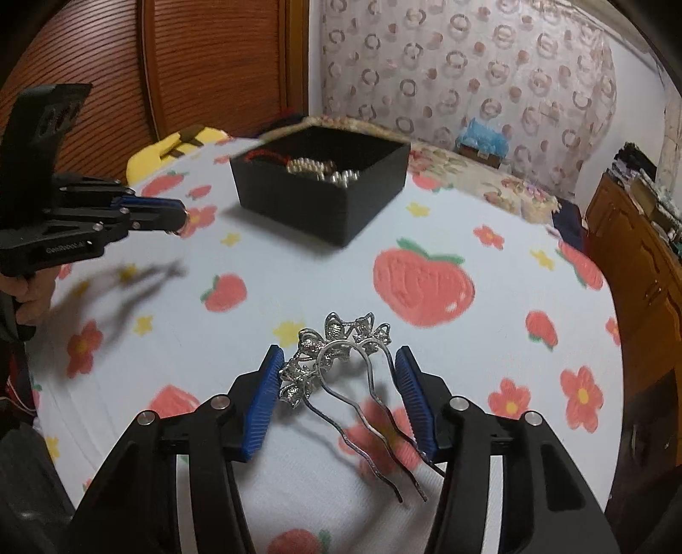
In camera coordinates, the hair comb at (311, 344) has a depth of 5.1 in.
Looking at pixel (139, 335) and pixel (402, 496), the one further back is pixel (139, 335).
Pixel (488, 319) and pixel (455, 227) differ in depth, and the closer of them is pixel (488, 319).
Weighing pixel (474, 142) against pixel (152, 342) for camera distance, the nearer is pixel (152, 342).
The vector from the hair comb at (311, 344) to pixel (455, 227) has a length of 7.2 in.
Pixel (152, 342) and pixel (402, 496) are 7.1 in apart.
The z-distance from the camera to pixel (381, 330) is 5.3 in.
